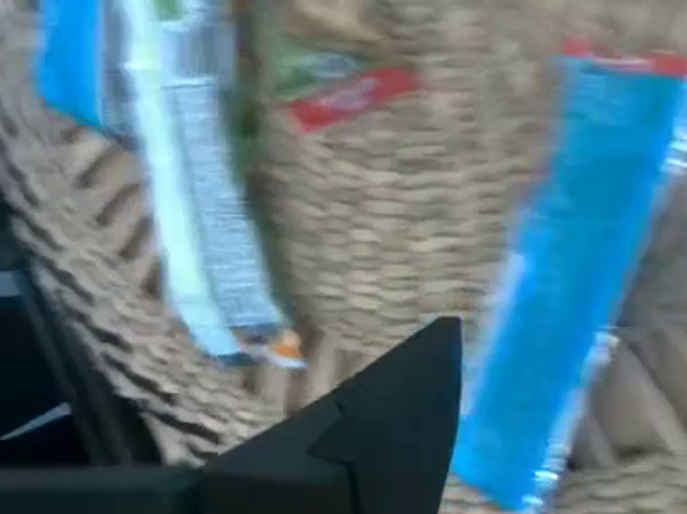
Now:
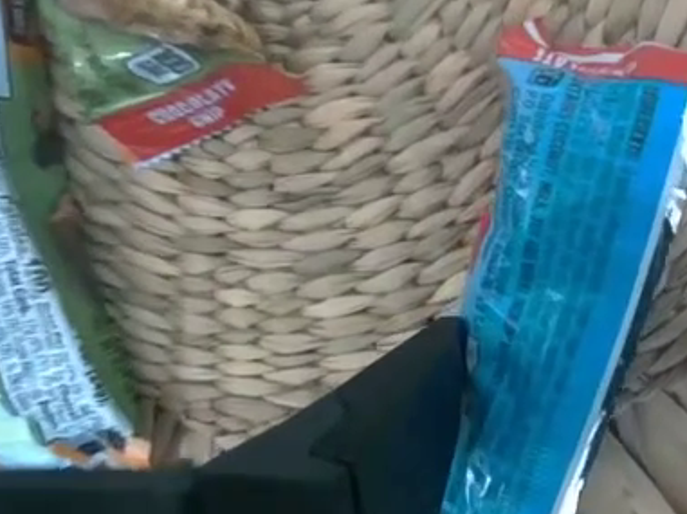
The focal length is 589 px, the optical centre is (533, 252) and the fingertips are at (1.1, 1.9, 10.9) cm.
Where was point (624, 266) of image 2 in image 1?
[632, 219]
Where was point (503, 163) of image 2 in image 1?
[557, 139]
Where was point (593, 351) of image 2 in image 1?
[607, 287]
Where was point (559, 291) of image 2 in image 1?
[583, 241]
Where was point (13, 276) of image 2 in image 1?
[223, 209]
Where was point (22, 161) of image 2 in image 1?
[237, 132]
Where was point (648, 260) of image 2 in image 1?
[651, 216]
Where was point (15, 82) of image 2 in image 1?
[237, 79]
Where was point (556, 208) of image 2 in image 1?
[589, 169]
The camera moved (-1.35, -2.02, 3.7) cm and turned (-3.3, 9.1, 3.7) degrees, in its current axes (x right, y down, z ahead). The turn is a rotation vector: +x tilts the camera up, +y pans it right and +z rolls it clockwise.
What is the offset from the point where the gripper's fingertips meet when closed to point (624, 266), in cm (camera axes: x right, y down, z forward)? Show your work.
Match in image 1: (632, 219)
Lens distortion: small
Corrected for the turn = (632, 219) rotated by (3.3, -9.1, -3.7) degrees = (534, 182)
Shift in x = 534 − 624 = -90 px
Pixels from centre = 534 − 533 = 1 px
Depth = (focal length × move right − pixels from centre × move ahead) / shift = (589 × (-1.35) − 1 × 3.7) / (-90) = (-795.15 − 3.7) / (-90) = -798.85 / (-90) = 8.9 cm
Right of the camera = (x − centre x) × depth / focal length = (624 − 533) × 8.9 / 589 = 1.4 cm
Down from the camera = (y − centre y) × depth / focal length = (266 − 252) × 8.9 / 589 = 0.2 cm
Offset = (right, down, depth) − fingertips = (1.4, 0.2, 8.9) − (1.1, 1.9, 10.9) = (0.3, -1.7, -2.0) cm
Would closing now pinch that exact spot? no
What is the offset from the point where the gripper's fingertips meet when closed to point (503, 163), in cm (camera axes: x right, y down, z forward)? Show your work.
Match in image 1: (557, 139)
Lens distortion: small
Corrected for the turn = (557, 139) rotated by (3.3, -9.1, -3.7) degrees = (454, 104)
Shift in y = 104 − 163 = -59 px
Pixels from centre = 104 − 252 = -148 px
Depth = (focal length × move down − pixels from centre × move ahead) / shift = (589 × (-2.02) − (-148) × 3.7) / (-59) = (-1189.78 − (-547.6)) / (-59) = -642.18 / (-59) = 10.9 cm
Right of the camera = (x − centre x) × depth / focal length = (503 − 533) × 10.9 / 589 = -0.6 cm
Down from the camera = (y − centre y) × depth / focal length = (163 − 252) × 10.9 / 589 = -1.6 cm
Offset = (right, down, depth) − fingertips = (-0.6, -1.6, 10.9) − (1.1, 1.9, 10.9) = (-1.7, -3.5, 0.0) cm
Would closing now pinch that exact spot? no
